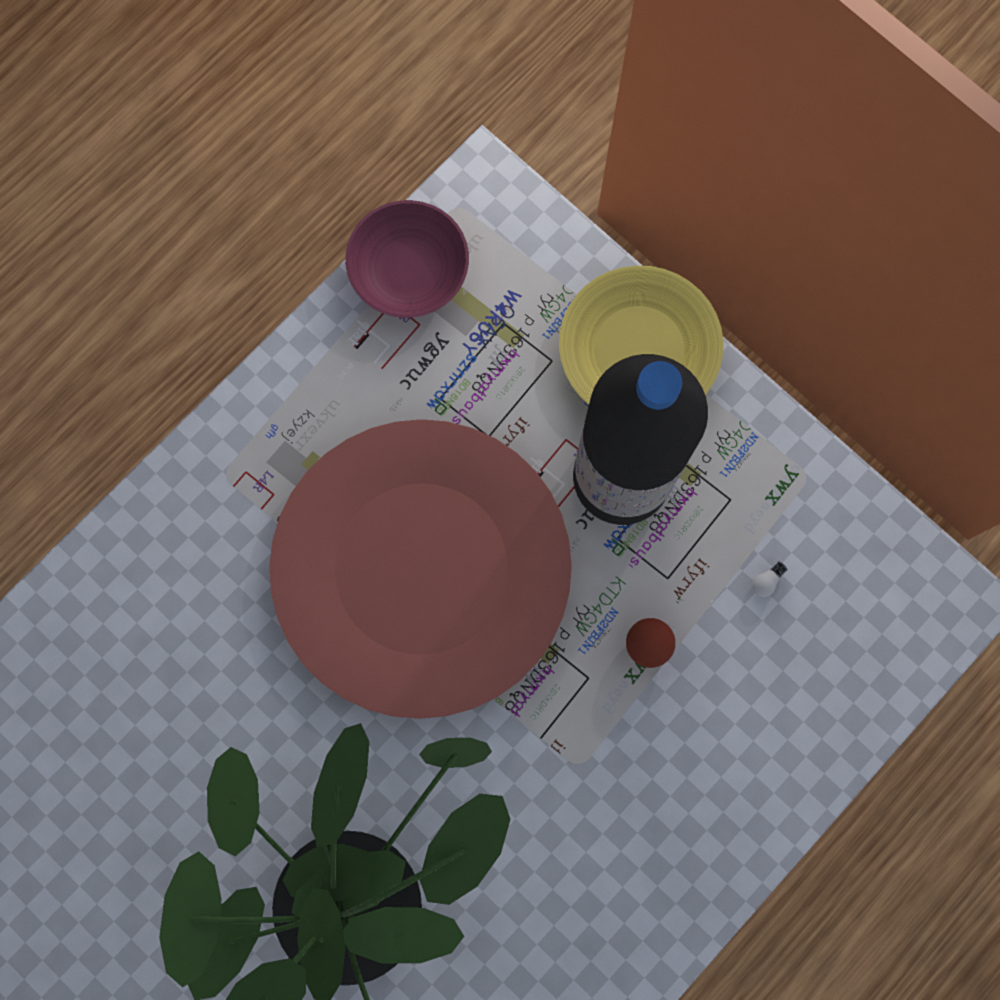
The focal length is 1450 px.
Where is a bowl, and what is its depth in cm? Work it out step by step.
Pixel: (407, 258)
Endpoints: (345, 259), (468, 259)
Span in the image = 468 − 345 = 123 px
Actual span ≈ 11.1 cm
Distance from the camera = focal length × actual span ÷ span in the image = 1450 × 11.1 ÷ 123 = 130.9 cm
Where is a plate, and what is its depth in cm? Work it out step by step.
Pixel: (420, 569)
Endpoints: (314, 675), (526, 463)
Span in the image = √((526 − 314)² + (675 − 463)²) = 300 px
Actual span ≈ 26.1 cm
Distance from the camera = focal length × actual span ÷ span in the image = 1450 × 26.1 ÷ 300 = 126.2 cm
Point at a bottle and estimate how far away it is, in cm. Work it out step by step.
Pixel: (638, 437)
Endpoints: (587, 410), (684, 467)
Span in the image = √((684 − 587)² + (467 − 410)²) = 113 px
Actual span ≈ 8.5 cm
Distance from the camera = focal length × actual span ÷ span in the image = 1450 × 8.5 ÷ 113 = 109.1 cm
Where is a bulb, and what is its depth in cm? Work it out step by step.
Pixel: (768, 580)
Endpoints: (756, 593), (784, 564)
Span in the image = √((784 − 756)² + (593 − 564)²) = 40 px
Actual span ≈ 3.7 cm
Distance from the camera = focal length × actual span ÷ span in the image = 1450 × 3.7 ÷ 40 = 134.1 cm
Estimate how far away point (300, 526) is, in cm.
127.3
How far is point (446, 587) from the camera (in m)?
1.272
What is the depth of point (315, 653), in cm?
125.0
